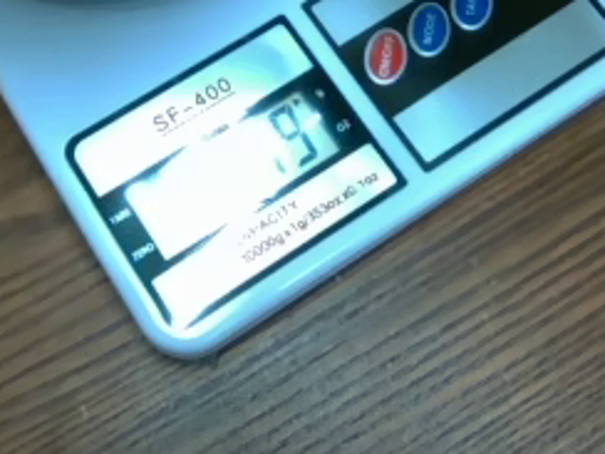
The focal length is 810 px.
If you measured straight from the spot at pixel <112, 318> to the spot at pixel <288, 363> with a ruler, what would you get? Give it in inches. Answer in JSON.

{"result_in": 1.8}

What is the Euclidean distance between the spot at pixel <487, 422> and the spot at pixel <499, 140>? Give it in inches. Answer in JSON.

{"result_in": 2.7}

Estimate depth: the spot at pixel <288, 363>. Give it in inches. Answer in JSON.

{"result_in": 8.0}

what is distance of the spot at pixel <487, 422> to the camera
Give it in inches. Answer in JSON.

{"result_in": 7.9}

